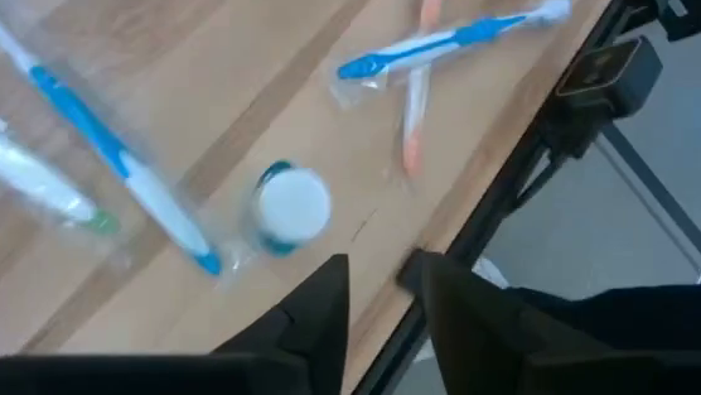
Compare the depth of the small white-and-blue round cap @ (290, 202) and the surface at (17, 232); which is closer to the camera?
the small white-and-blue round cap @ (290, 202)
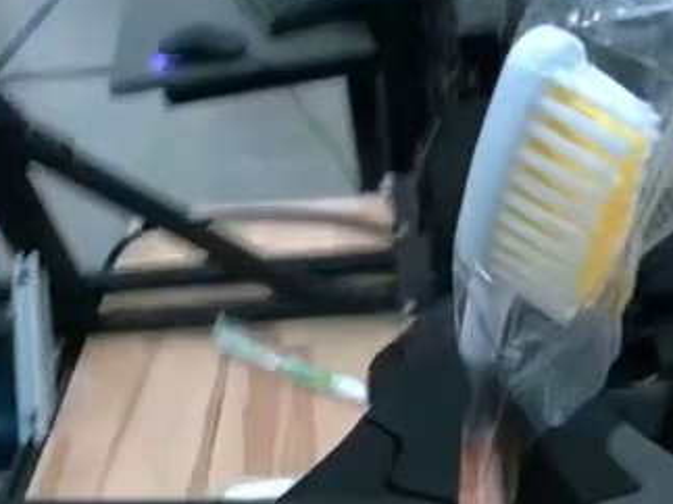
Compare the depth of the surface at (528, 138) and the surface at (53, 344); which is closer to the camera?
the surface at (528, 138)
